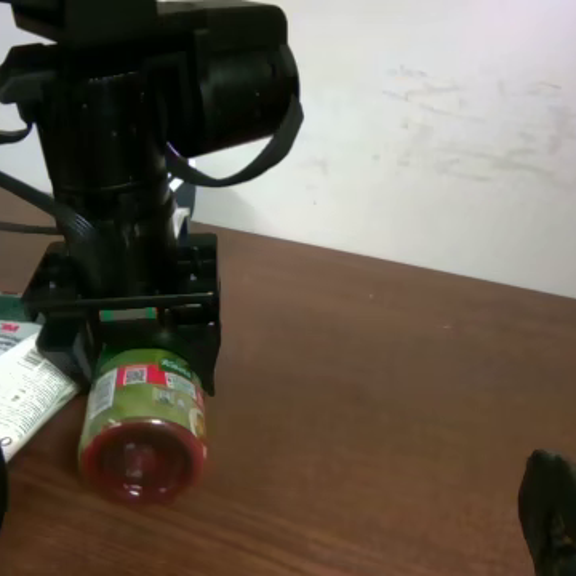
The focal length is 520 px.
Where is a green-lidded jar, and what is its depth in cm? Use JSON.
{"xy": [143, 453], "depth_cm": 24.0}
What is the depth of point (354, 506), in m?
0.30
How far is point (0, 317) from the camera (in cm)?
41.0
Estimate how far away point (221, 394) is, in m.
0.38
